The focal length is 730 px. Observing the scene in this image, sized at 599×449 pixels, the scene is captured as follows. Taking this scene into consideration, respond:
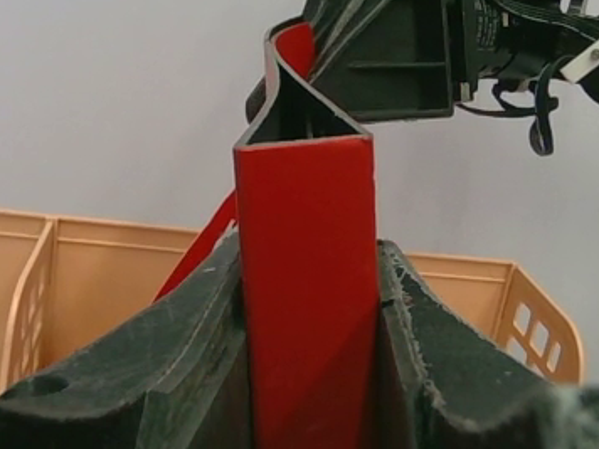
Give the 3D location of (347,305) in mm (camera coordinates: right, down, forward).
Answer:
(7, 11, 105)

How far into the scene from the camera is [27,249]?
0.35 meters

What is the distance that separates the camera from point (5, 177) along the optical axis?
65.1 cm

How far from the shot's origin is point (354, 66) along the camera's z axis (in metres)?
0.31

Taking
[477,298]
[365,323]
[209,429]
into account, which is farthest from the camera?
[477,298]

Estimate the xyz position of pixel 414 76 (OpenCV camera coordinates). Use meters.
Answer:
(0.054, -0.069, 0.330)

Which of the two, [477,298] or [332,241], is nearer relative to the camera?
[332,241]

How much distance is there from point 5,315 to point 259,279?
29.6cm

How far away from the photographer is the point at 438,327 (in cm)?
9.6

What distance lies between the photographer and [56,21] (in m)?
0.60

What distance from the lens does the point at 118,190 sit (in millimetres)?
649

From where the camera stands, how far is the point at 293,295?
10.5 centimetres

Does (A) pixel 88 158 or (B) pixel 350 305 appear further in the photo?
(A) pixel 88 158

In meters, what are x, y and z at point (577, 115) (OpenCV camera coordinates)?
(0.238, -0.093, 0.603)

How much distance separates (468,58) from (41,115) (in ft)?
1.39

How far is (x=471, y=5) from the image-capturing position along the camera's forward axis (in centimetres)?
32.9

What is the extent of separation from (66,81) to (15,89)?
4.4 cm

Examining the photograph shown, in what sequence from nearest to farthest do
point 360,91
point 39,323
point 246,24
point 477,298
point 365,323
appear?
point 365,323, point 360,91, point 39,323, point 477,298, point 246,24

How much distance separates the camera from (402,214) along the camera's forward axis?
639mm

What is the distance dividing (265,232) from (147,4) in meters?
0.54

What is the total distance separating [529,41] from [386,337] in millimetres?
323

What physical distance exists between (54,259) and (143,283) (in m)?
0.04

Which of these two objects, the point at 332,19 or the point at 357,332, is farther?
the point at 332,19
